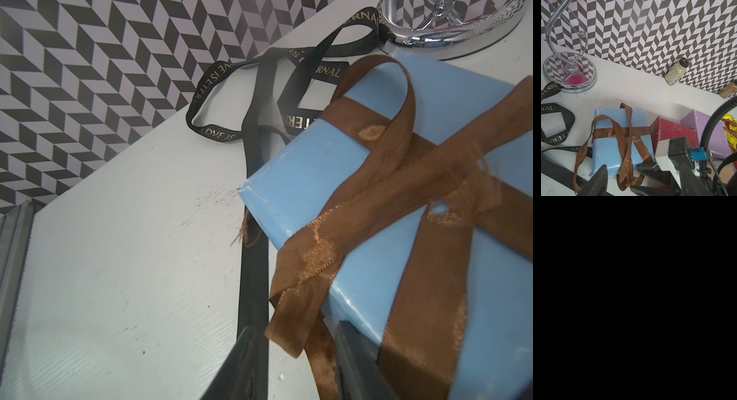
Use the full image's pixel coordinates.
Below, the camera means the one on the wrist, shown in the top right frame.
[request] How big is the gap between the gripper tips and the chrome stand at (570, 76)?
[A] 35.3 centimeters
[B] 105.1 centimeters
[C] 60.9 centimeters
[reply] [A]
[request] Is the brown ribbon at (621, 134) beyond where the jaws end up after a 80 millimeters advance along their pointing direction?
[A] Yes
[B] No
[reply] [A]
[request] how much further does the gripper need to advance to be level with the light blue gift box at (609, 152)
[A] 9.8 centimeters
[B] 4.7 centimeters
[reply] [A]
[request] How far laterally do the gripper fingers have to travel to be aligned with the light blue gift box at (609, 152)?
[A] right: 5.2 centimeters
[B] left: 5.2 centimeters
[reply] [B]
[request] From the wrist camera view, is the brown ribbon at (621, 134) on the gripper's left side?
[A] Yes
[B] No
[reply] [A]
